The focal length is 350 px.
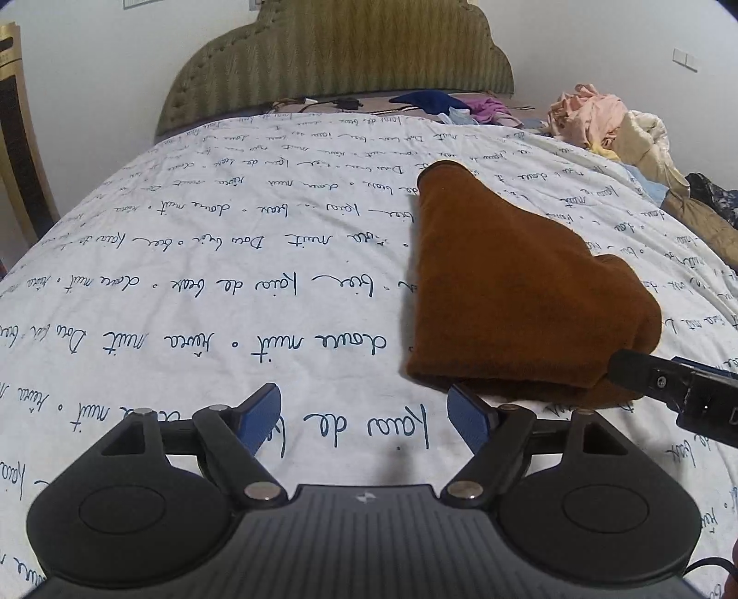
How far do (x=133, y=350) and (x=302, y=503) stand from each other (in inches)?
9.10

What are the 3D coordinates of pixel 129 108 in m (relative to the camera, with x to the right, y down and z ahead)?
(-0.751, -0.643, 0.778)

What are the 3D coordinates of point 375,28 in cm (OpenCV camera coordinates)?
(4.1, -116.1, 109.3)

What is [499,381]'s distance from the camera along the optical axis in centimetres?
21.7

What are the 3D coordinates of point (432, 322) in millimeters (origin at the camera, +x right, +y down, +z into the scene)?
(43, 9, 222)

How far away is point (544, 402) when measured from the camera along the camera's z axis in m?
0.205

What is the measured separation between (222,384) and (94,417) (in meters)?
0.101

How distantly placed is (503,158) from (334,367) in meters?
0.514

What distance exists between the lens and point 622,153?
0.744 meters

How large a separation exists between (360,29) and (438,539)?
1.541m

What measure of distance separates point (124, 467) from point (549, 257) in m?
0.281

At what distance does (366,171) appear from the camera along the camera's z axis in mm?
469

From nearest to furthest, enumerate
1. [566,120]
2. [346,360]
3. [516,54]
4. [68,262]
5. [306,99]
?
[346,360] < [68,262] < [566,120] < [306,99] < [516,54]

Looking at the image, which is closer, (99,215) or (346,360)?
(346,360)

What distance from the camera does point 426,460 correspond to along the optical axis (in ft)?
0.584

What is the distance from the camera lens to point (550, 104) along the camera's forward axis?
1729 millimetres

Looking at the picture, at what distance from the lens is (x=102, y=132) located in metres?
0.757

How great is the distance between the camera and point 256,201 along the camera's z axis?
382 mm

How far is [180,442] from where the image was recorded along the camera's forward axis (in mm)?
86

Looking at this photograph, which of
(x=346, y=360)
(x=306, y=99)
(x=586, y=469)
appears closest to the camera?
(x=586, y=469)

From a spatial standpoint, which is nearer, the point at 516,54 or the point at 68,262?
the point at 68,262

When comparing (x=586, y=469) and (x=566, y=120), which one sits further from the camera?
(x=566, y=120)

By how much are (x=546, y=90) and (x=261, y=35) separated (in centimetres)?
179.0
